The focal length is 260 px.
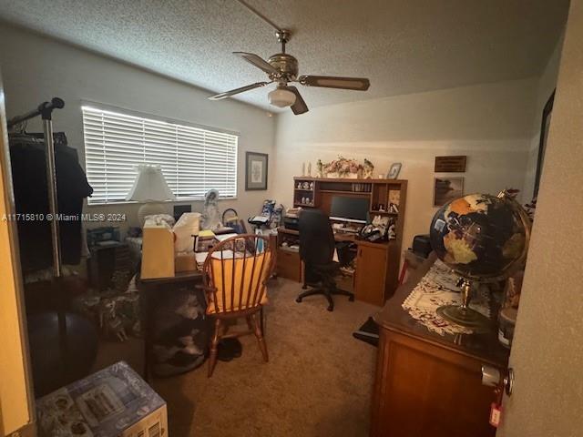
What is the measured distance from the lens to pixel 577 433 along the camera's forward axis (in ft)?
1.09

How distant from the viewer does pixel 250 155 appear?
12.5 ft

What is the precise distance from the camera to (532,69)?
2189 mm

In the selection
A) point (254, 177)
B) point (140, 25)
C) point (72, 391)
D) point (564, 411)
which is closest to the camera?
point (564, 411)

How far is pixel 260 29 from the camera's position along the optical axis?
1.78 meters

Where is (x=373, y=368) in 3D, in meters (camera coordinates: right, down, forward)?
(0.61, 1.10, 1.89)

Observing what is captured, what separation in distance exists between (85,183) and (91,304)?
962mm

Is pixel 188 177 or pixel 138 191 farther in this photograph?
pixel 188 177

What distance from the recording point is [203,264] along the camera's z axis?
1.65 m

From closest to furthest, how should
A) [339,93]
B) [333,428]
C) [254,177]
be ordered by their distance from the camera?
[333,428] → [339,93] → [254,177]

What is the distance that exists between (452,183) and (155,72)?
3306mm

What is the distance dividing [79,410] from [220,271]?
84cm

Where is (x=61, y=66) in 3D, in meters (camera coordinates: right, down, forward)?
(-1.86, -1.24, 2.08)

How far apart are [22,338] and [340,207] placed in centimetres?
315

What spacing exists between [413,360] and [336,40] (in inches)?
80.8

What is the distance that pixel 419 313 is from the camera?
3.44ft

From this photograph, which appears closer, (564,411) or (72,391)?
(564,411)

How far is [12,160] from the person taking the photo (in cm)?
158

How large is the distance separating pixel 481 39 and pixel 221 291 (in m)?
2.48

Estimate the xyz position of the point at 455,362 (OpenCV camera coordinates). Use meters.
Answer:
(0.55, 0.48, 0.86)

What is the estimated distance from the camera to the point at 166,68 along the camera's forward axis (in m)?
2.50

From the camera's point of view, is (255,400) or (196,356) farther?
(196,356)

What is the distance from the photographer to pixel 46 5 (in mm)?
1610
